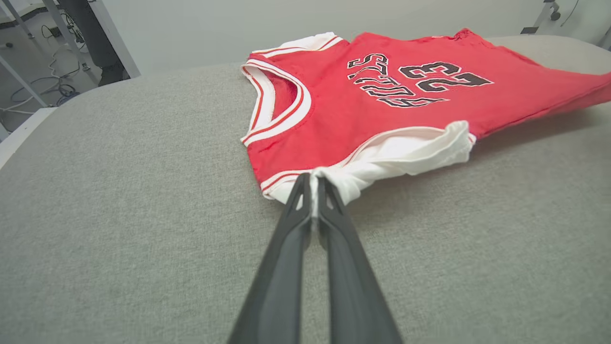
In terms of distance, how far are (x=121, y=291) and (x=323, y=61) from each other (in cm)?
34.3

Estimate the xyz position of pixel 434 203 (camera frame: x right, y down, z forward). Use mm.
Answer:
(108, 33, 193)

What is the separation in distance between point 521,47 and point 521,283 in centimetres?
46.8

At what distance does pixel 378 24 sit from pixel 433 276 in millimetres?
650

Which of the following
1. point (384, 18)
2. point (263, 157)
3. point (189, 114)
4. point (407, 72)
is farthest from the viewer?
point (384, 18)

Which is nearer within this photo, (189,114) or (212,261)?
(212,261)

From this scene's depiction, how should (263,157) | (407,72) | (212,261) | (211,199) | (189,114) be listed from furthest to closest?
1. (407,72)
2. (189,114)
3. (263,157)
4. (211,199)
5. (212,261)

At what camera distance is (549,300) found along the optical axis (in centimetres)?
15.1

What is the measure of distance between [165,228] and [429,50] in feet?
1.403

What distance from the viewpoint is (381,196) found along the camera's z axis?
19.7 centimetres

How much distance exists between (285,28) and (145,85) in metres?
0.376

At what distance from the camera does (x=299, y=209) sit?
84 millimetres

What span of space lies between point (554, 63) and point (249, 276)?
55.1 centimetres

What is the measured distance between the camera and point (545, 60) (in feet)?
1.211

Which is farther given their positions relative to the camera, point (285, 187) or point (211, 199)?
point (211, 199)

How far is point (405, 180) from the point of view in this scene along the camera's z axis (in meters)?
0.206

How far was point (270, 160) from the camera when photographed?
0.710 ft

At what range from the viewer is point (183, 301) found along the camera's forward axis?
0.153 meters

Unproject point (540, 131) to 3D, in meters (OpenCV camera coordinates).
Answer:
(0.256, -0.036, 0.243)

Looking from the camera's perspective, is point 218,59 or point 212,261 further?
point 218,59

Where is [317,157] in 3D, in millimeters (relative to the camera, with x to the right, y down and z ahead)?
(11, -6, 214)

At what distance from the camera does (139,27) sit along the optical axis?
1.716 ft

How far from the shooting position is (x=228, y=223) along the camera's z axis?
185 mm
